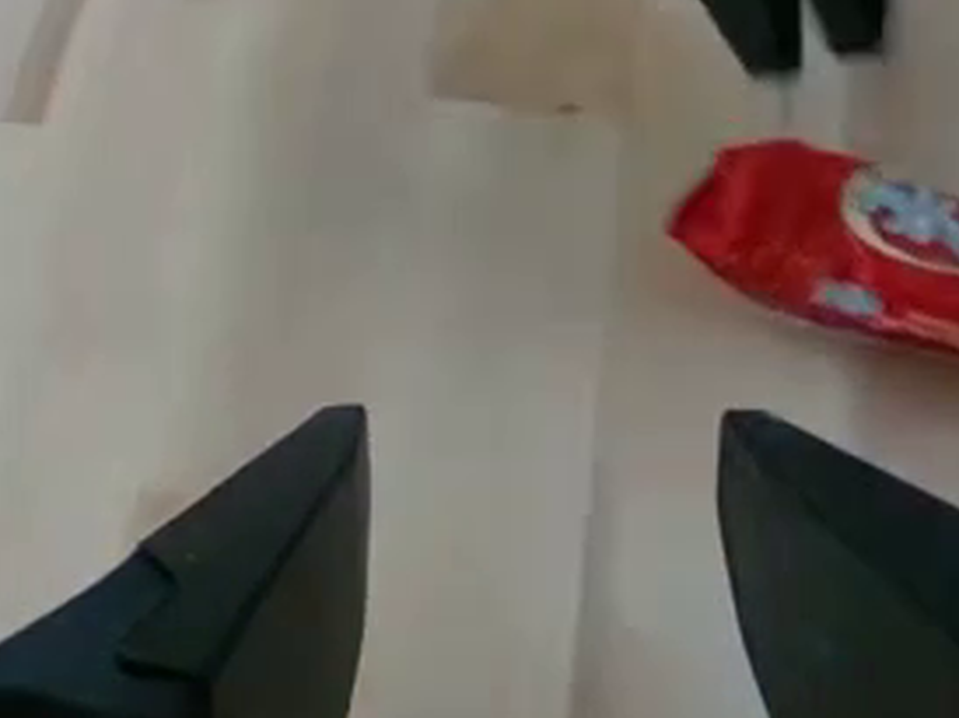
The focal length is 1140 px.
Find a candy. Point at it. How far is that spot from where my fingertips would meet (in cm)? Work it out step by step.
Where the fingertips would meet: pixel (549, 458), depth ≈ 11.0 cm
Candy: pixel (922, 264), depth ≈ 20.2 cm
Forward = object depth − fingertip depth = 20.2 − 11.0 = 9.2 cm
Right of the fingertips ≈ 7.5 cm
Down from the fingertips ≈ -1.8 cm
Straight-line distance = √(forward² + right² + down²) = √(9.2² + 7.5² + (-1.8)²) = 12.0 cm
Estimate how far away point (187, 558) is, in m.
0.073
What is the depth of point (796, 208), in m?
0.207
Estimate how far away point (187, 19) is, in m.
0.267
